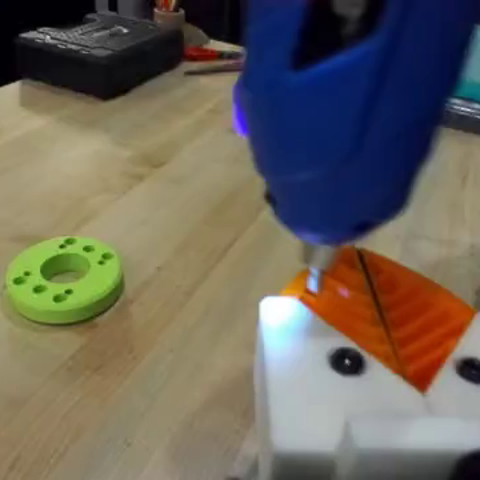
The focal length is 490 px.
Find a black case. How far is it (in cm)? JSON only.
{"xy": [99, 58], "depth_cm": 67.5}
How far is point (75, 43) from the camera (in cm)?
70.7
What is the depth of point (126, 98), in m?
0.722
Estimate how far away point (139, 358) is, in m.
0.351
